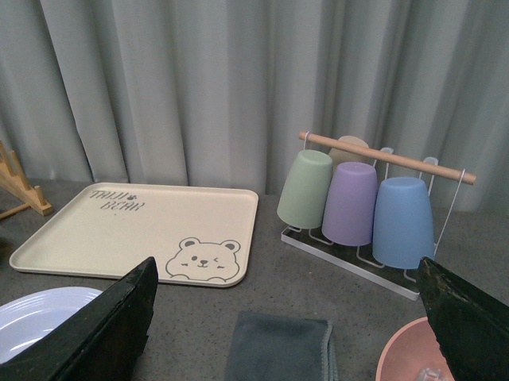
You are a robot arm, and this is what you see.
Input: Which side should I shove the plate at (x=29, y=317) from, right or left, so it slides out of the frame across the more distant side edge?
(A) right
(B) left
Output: (B)
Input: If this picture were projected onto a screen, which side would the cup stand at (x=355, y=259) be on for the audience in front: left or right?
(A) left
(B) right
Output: (B)
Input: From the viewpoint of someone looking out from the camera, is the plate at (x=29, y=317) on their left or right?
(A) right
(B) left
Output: (B)
